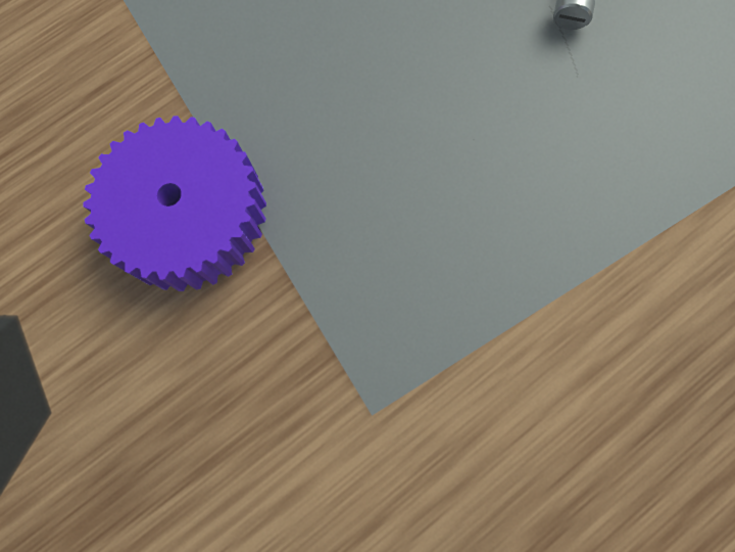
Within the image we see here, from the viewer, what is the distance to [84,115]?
7.24 inches

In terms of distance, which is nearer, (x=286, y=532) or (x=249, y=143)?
(x=286, y=532)

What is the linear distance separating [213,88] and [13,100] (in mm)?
63

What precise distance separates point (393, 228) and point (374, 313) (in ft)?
0.084

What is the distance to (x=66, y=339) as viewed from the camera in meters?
0.167

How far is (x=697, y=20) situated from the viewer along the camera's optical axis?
0.604 ft

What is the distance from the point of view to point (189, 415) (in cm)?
16.1

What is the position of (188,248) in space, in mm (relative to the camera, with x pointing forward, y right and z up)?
(156, -47, 7)

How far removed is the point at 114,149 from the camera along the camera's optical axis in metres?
0.164

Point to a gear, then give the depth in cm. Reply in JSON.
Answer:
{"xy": [187, 226], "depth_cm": 15.8}

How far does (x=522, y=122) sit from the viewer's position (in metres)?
0.178

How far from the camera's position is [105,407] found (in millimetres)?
162

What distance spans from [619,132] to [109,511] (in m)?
0.178

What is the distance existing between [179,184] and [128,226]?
17 millimetres

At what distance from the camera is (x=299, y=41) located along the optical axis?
187 mm

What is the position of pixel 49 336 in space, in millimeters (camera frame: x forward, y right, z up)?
(167, -90, -17)

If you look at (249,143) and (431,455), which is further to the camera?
(249,143)
